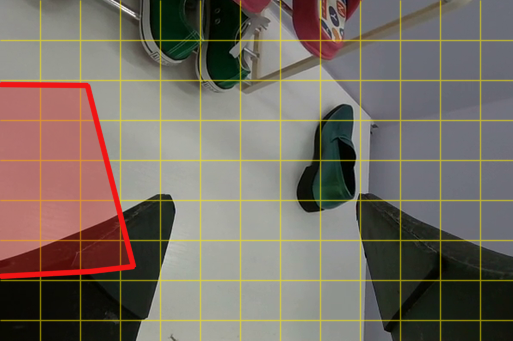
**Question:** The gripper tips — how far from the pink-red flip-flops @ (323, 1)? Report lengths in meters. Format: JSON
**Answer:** {"value_m": 0.336}

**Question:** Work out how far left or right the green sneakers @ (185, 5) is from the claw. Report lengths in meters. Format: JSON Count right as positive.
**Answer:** {"right_m": -0.116}

